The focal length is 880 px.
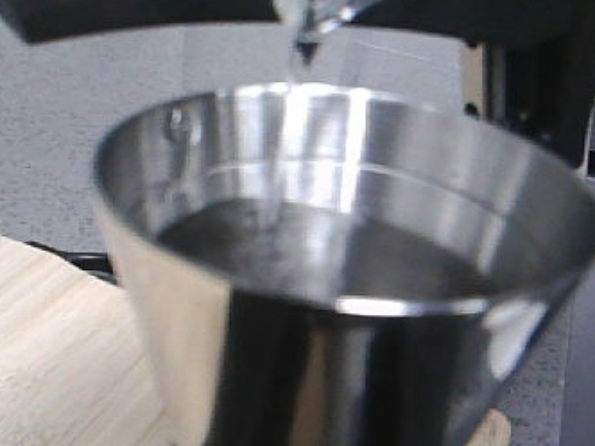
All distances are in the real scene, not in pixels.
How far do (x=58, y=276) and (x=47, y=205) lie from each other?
3.65 inches

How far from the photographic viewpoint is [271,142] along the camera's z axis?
99 millimetres

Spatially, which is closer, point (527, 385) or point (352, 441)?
point (352, 441)

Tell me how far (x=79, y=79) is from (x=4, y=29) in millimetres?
101

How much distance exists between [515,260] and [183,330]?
0.129 ft

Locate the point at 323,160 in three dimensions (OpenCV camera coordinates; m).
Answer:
(0.003, -0.007, 0.100)

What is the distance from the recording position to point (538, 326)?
0.072 m

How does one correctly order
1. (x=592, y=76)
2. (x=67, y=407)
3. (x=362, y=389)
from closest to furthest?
(x=362, y=389) → (x=592, y=76) → (x=67, y=407)

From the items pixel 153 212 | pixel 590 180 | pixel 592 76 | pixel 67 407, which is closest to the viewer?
pixel 153 212

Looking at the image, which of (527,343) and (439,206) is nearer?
(527,343)

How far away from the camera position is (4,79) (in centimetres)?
53.8

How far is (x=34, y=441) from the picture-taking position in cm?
25.0

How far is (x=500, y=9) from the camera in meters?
0.118

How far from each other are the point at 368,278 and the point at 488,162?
0.018m

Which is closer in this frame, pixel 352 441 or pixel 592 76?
pixel 352 441

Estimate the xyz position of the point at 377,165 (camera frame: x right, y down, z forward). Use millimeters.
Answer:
(9, -6, 99)

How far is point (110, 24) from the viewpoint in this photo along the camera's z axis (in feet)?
0.346

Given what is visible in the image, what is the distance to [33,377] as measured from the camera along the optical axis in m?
0.275

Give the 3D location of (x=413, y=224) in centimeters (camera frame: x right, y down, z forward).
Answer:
(1.3, 0.0, 9.8)

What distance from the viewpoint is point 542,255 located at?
87mm

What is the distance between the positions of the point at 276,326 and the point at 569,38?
0.096 meters

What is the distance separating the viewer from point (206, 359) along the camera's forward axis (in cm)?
6.8
